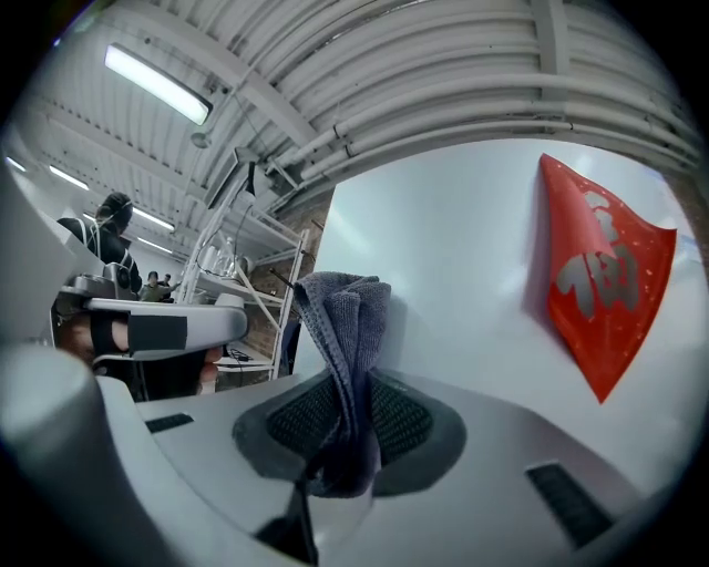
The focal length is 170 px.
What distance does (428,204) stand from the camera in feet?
0.455

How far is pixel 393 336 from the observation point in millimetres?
122

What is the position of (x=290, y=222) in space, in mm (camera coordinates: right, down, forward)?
(-639, -648, 1583)

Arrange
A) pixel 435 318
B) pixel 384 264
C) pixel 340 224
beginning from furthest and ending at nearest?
1. pixel 340 224
2. pixel 384 264
3. pixel 435 318

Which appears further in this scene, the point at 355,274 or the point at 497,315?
the point at 355,274

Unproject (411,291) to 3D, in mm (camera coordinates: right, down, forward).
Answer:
(45, 5, 125)

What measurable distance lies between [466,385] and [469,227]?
115 millimetres

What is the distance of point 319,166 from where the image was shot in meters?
1.119

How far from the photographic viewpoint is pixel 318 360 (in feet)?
0.494

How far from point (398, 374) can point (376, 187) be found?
0.194 meters

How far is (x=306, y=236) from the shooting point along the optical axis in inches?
46.80

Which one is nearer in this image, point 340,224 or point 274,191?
point 340,224

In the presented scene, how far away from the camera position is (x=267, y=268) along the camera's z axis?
1.539 meters

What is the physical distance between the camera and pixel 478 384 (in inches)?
3.24

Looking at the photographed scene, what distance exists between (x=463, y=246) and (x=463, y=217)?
27 millimetres

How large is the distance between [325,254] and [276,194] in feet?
5.803

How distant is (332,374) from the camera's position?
0.306 ft
